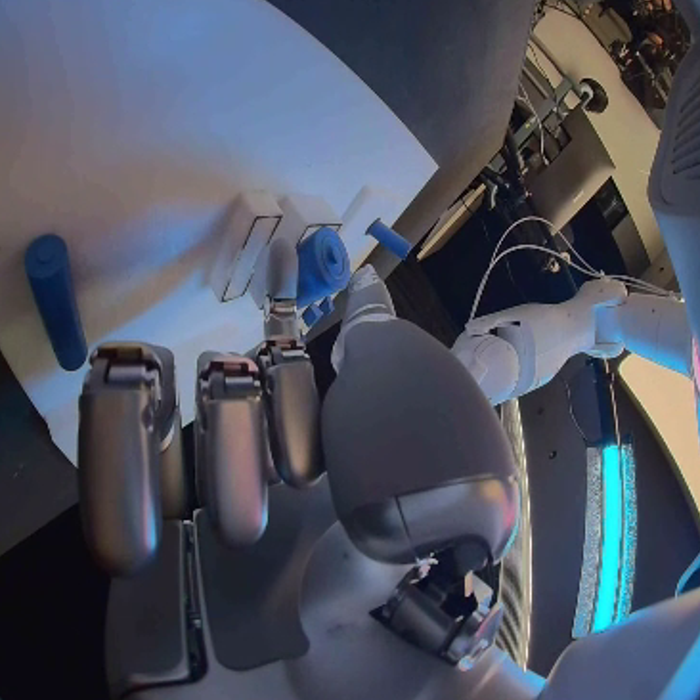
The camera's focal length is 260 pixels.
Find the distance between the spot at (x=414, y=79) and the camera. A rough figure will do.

0.12 m

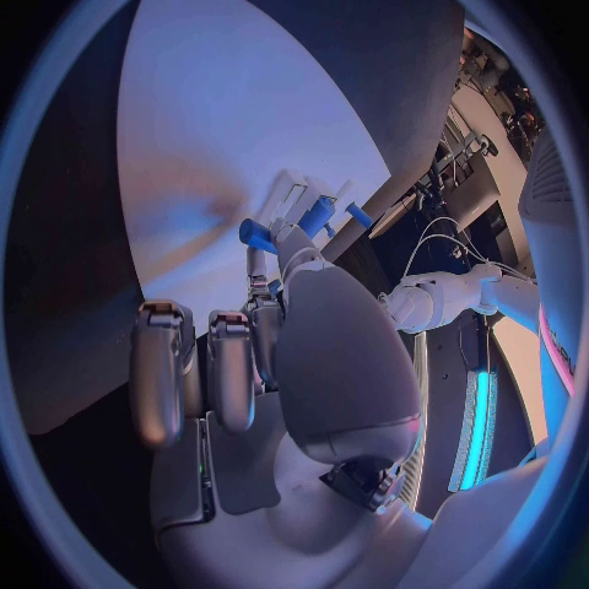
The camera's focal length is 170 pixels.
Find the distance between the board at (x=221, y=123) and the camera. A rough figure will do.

0.06 m

